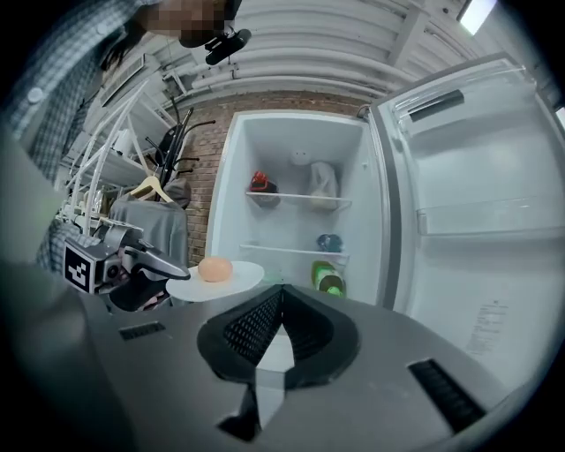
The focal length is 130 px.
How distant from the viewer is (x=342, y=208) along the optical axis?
0.54m

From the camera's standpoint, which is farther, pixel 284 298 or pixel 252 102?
pixel 252 102

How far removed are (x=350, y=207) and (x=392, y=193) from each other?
22.5 centimetres

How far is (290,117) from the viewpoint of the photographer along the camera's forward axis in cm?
35.6

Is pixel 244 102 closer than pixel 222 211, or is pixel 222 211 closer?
pixel 222 211

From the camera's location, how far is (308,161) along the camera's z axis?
57.1cm

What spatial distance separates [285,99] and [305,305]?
1.51m

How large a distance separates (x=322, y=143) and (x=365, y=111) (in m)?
0.19

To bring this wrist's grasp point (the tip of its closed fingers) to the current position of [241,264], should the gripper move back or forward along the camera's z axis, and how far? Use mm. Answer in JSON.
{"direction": "forward", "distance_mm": 126}

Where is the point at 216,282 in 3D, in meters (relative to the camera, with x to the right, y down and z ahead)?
(-0.096, 0.085, 0.173)

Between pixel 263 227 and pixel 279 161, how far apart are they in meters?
0.36

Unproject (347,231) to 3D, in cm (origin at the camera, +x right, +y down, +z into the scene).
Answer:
(24.8, 2.9, 48.6)

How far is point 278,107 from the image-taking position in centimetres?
97.2

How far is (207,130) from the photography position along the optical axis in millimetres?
995

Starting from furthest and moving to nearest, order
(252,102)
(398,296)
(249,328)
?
1. (252,102)
2. (398,296)
3. (249,328)

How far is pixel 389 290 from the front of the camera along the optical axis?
223 mm

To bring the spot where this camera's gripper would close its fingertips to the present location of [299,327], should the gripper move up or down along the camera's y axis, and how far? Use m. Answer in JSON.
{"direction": "down", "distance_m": 0.022}

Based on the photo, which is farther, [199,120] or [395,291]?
[199,120]

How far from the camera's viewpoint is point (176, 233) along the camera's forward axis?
1.439 feet

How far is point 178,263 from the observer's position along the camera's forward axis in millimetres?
170

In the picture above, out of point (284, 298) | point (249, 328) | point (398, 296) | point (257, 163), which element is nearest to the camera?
point (249, 328)

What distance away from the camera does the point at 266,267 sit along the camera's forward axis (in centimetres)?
72.9

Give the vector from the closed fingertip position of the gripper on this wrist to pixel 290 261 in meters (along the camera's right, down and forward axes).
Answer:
(0.045, 0.155, 0.615)

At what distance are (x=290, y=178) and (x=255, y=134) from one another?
331 millimetres

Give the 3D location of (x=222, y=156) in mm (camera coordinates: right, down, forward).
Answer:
(-180, -202, 357)

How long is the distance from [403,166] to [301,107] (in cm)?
118.1

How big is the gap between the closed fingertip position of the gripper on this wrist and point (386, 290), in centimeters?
28.1
